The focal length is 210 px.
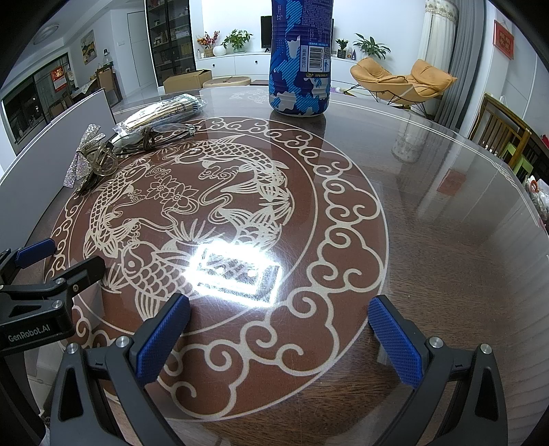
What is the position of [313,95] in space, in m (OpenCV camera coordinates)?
(0.049, -0.186, 0.233)

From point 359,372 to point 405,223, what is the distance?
12.3cm

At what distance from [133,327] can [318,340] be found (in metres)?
0.116

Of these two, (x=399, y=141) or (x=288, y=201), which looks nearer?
(x=288, y=201)

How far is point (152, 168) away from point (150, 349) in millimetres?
206

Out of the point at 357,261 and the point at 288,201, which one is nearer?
the point at 357,261

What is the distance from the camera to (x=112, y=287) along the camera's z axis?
120 millimetres

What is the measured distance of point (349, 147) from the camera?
0.721 feet

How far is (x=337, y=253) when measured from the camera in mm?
138

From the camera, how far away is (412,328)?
2.92 inches

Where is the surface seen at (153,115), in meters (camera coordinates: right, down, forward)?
(-0.186, -0.180, 0.239)

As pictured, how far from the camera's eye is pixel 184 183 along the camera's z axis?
0.182 m

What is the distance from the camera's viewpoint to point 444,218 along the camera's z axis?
158 mm

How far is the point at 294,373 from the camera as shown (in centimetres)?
9.5

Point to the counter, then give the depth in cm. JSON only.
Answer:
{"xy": [446, 239], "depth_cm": 14.4}

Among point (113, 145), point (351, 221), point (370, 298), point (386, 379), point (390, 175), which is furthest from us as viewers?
point (113, 145)

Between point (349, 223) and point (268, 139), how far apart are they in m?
0.142

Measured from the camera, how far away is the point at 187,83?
2.093m
